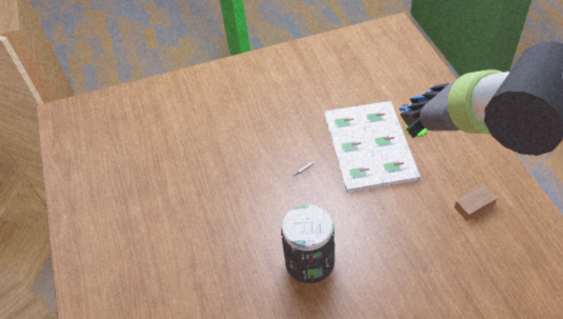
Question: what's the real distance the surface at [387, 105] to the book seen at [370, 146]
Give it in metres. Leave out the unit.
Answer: 0.127

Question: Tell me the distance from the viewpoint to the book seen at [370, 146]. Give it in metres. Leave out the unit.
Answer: 1.158

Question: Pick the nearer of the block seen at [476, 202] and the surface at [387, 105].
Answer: block seen at [476, 202]

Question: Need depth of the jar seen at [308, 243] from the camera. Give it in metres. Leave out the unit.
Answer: 0.890

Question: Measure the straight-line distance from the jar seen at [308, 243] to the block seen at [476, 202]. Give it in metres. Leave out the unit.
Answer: 0.357

